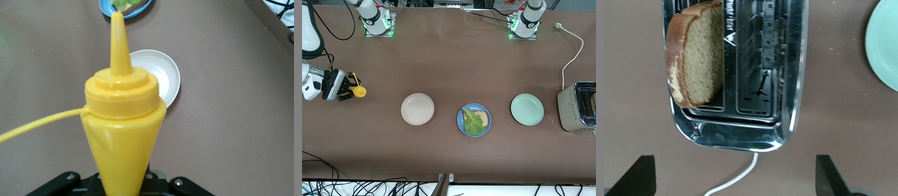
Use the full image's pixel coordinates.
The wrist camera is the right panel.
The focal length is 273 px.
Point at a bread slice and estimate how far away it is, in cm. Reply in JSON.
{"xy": [695, 55], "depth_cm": 27.0}
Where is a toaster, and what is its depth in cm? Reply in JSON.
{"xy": [734, 37], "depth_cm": 28.5}
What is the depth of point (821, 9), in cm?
43.9
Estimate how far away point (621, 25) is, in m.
0.502
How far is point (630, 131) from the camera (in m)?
0.573
